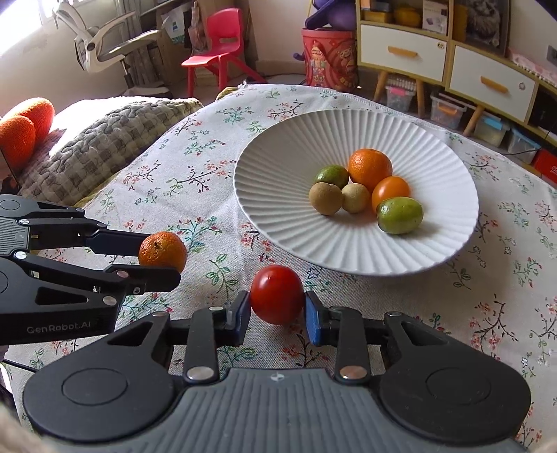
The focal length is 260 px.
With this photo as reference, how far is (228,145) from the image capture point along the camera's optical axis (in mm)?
306

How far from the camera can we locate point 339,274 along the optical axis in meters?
0.186

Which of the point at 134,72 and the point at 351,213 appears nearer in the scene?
the point at 351,213

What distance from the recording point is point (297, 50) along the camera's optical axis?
4.024 feet

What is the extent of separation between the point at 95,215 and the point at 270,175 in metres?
0.217

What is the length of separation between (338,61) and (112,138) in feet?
3.430

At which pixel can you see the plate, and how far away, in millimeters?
(278, 153), 240 millimeters

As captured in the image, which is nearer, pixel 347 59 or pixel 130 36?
pixel 347 59

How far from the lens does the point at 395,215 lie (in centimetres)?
16.5

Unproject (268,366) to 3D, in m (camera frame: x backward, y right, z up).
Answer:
(-0.151, -0.005, -0.083)

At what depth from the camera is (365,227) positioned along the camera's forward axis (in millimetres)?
196

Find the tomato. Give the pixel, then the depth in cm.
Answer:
(276, 293), 13.0 cm

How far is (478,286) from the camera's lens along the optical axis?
0.525ft

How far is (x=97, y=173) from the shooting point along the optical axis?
0.318m

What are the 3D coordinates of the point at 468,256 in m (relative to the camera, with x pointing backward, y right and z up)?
(-0.178, 0.164, -0.017)

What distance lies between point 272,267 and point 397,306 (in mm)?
95

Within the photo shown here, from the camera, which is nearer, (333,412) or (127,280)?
(333,412)

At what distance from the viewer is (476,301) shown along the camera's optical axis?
0.501 ft

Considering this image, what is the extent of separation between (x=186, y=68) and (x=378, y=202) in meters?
1.974
